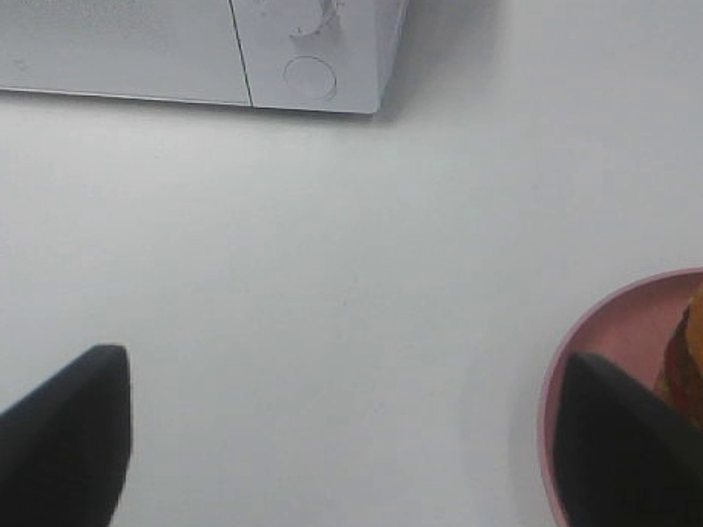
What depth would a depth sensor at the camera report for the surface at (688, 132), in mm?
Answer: 506
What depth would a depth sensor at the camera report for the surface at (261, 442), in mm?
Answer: 388
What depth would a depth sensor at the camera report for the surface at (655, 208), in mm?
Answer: 466
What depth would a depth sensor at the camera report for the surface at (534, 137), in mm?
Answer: 516
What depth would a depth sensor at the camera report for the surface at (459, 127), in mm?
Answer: 528
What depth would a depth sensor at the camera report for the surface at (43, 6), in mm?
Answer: 498
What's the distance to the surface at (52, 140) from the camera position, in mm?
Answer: 550
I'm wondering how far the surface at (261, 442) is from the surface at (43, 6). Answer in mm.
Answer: 326
